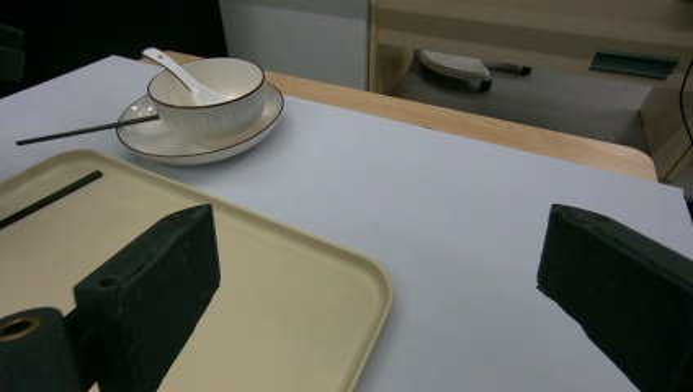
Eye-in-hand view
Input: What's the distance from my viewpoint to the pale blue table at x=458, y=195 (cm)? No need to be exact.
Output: Somewhere near 33 cm.
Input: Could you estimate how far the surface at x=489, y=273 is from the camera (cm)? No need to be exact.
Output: Its depth is about 27 cm.
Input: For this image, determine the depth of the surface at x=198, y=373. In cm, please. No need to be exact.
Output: Looks like 21 cm.
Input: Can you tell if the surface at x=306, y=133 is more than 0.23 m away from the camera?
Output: yes
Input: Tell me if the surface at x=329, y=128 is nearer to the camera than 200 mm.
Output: no
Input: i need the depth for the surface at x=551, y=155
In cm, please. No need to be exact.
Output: Depth: 41 cm.
